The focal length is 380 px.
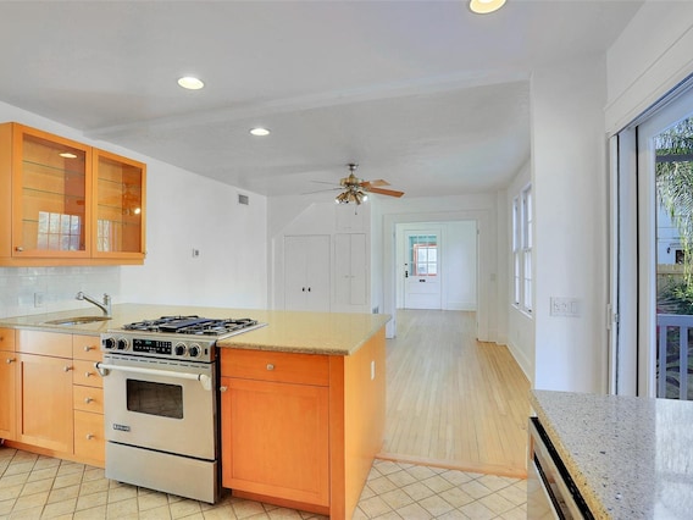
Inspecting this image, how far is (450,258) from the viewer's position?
10.1 meters

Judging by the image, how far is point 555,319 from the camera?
6.94 feet

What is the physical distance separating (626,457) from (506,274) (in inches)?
209

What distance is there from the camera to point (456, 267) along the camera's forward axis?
33.1 feet

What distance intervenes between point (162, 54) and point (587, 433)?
2377 mm

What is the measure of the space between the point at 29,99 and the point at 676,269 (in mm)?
3856

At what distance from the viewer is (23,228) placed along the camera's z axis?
7.90ft

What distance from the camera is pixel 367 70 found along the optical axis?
7.19 feet

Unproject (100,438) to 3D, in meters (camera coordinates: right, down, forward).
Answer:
(-1.47, 1.07, 2.23)

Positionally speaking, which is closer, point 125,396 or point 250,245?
point 125,396

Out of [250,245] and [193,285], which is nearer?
[193,285]

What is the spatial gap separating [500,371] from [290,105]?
12.1 ft

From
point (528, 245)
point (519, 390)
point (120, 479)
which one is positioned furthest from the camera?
point (528, 245)

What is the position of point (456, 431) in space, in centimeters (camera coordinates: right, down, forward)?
(82, 129, 290)

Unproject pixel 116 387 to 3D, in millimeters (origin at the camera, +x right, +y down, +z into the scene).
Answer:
(-1304, 722, 2110)

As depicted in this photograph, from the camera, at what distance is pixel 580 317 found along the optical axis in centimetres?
210

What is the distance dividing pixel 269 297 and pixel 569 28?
208 inches

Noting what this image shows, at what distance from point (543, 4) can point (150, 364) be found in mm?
2531

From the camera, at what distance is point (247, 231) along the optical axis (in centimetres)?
564

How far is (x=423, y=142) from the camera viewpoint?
3.40 m

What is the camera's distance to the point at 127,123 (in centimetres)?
294

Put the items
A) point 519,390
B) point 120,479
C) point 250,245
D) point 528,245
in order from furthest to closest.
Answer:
point 250,245
point 528,245
point 519,390
point 120,479
